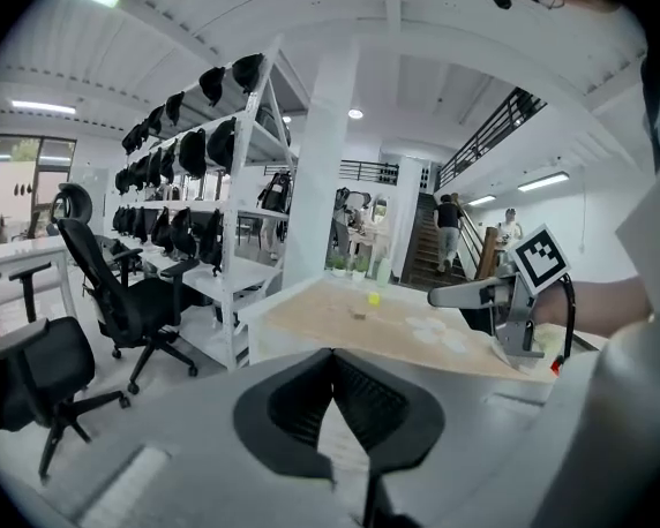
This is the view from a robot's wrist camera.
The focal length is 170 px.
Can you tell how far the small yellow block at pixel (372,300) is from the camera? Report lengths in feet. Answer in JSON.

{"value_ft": 1.8}

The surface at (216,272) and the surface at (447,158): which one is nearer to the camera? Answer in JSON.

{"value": "surface at (216,272)"}

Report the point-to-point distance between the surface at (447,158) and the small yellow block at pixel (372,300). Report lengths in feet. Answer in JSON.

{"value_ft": 23.6}

